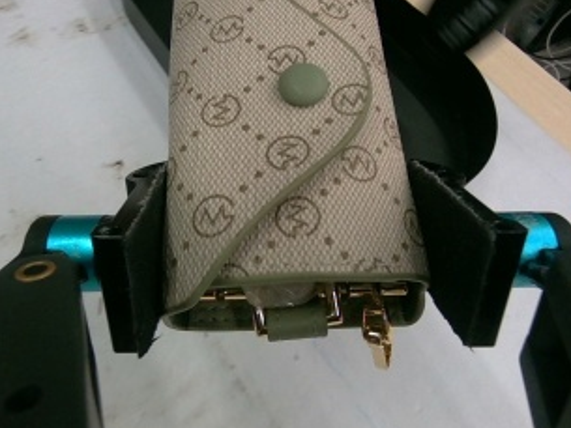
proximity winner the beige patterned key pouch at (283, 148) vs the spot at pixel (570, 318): The spot at pixel (570, 318)
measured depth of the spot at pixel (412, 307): 10 cm
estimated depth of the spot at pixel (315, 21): 11 cm
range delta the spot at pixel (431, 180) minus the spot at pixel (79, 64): -15 cm
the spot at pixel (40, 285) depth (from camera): 7 cm
